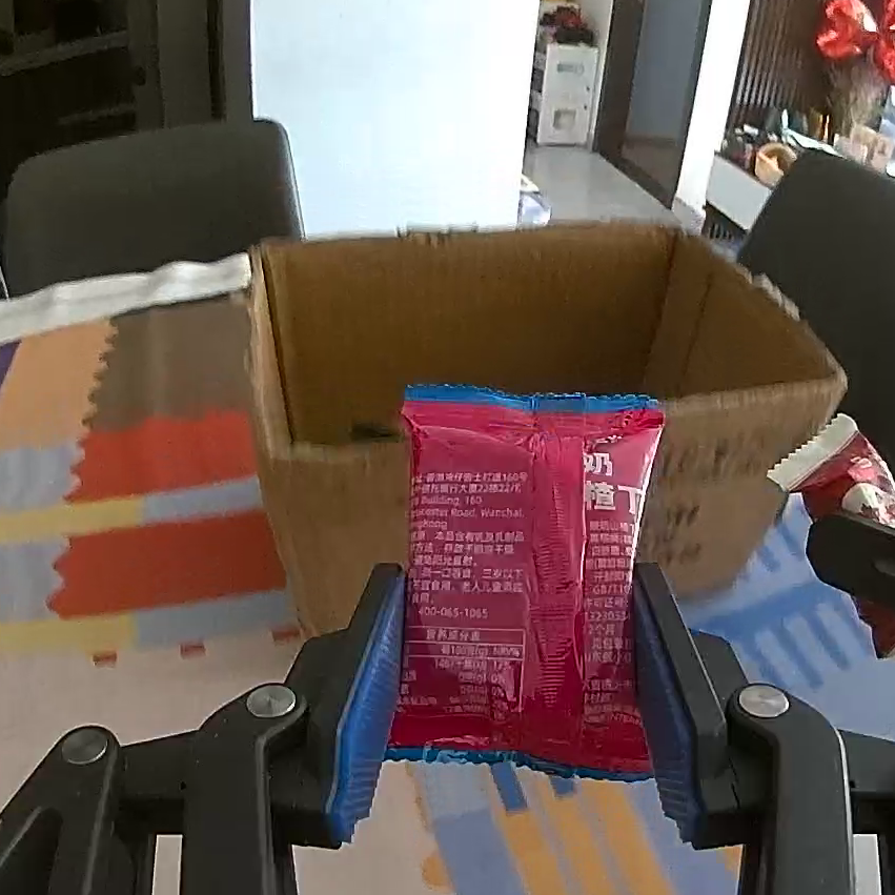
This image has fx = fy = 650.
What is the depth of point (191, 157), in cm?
63.0
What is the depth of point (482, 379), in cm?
37.1
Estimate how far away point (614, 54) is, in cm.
311.2
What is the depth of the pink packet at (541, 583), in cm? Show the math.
True span ≈ 4.1 cm
Endpoints: (407, 578), (630, 587)
Span in the image = √((630 − 407)² + (587 − 578)²) = 223 px
Depth = focal length × true span / span in the image = 650 × 4.1 / 223 = 12.0 cm
